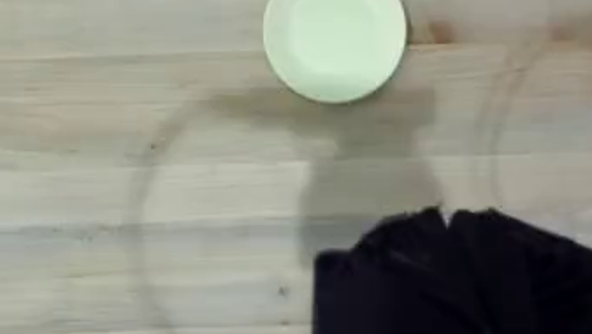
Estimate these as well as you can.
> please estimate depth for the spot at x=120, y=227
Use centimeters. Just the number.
53.6
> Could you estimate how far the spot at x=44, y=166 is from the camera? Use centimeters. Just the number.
53.5
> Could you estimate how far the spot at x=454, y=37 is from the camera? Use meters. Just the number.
0.524
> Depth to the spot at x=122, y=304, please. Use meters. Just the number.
0.539
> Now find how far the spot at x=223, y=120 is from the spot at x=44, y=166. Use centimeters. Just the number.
15.4
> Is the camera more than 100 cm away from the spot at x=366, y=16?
No
